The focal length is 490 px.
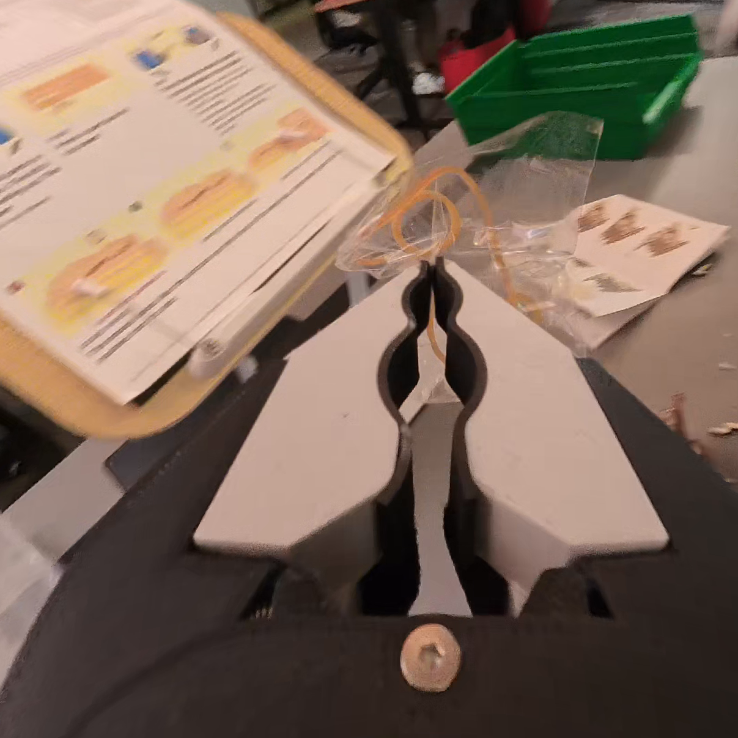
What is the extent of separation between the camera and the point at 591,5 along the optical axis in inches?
119.61

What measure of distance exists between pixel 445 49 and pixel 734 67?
2522 millimetres

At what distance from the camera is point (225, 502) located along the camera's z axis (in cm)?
7.4

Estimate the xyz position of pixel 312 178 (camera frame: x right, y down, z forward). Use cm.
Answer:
(-4.5, -15.7, 39.7)

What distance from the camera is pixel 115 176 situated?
359 millimetres

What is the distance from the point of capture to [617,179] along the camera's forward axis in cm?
55.6

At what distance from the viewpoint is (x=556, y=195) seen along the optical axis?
0.424 ft

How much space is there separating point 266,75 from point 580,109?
380 mm

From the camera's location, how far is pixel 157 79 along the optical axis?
0.39 meters

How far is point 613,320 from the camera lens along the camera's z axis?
0.42m

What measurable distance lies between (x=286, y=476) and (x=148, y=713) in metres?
0.03

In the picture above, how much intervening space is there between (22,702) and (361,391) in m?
0.05

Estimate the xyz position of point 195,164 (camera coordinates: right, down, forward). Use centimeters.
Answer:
(-12.9, -15.7, 37.7)

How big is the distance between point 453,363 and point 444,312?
0.02 m

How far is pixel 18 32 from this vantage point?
1.290 ft

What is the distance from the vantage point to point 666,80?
2.037 ft

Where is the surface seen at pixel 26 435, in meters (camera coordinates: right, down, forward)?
(-1.162, 0.209, 1.913)
